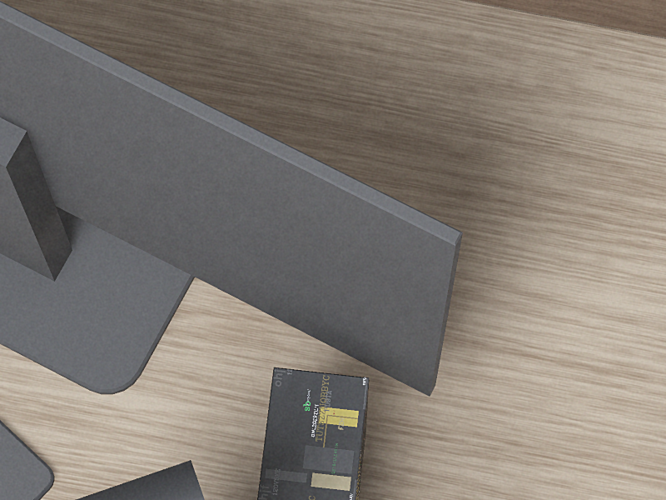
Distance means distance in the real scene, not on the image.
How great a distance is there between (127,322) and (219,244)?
236mm

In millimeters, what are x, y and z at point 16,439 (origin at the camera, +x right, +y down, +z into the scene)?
(-214, 128, 1736)

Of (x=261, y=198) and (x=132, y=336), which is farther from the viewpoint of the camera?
(x=132, y=336)

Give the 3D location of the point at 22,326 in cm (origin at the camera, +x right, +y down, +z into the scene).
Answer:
(-21.2, 5.2, 175.5)

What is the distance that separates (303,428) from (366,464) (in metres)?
0.177

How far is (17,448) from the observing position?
1734mm

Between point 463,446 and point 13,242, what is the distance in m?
0.332

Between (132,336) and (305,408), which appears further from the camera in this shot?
(132,336)

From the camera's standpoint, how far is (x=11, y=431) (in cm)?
173.9

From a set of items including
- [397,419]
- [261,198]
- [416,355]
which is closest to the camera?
[261,198]

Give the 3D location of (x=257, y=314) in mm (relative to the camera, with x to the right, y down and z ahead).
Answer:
(-52, 44, 1767)

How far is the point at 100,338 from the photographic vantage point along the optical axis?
1.752 meters

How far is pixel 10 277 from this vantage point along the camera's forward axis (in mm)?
1763

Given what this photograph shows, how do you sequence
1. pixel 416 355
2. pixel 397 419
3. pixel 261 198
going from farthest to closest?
1. pixel 397 419
2. pixel 416 355
3. pixel 261 198

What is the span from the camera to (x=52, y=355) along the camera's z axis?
174.9 cm

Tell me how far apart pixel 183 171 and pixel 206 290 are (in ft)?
1.188

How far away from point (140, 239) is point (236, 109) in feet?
0.659

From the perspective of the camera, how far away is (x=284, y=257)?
1484 mm

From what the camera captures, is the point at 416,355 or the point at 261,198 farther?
the point at 416,355

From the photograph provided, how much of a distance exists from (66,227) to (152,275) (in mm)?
69

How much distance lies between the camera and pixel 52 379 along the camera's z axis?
1.755 m

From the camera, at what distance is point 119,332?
175.3cm

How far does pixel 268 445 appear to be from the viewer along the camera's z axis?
156.8 centimetres
